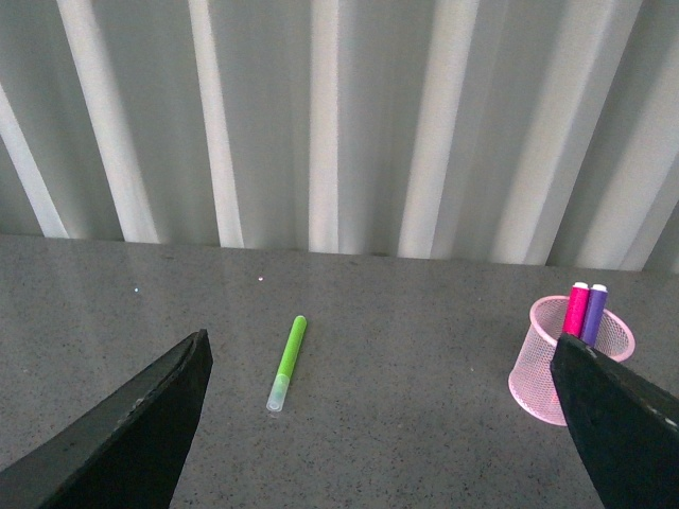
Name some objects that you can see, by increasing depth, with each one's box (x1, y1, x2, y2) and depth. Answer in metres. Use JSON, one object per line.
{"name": "purple marker", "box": [580, 284, 608, 347], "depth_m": 0.383}
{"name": "pink marker", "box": [562, 282, 589, 338], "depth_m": 0.385}
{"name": "pink mesh cup", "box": [508, 296, 636, 426], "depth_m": 0.419}
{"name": "green marker", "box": [266, 315, 307, 413], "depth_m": 0.427}

